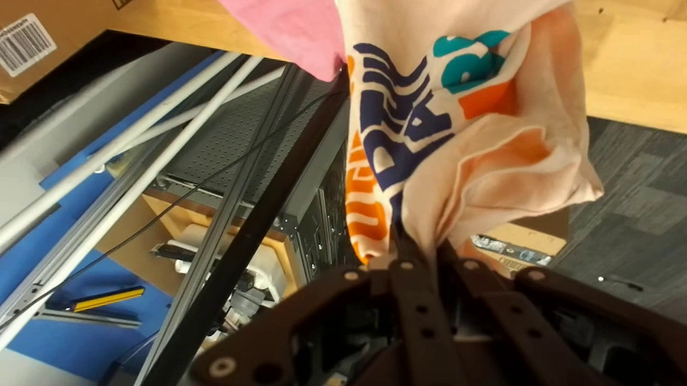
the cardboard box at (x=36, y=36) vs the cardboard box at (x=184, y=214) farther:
The cardboard box at (x=184, y=214).
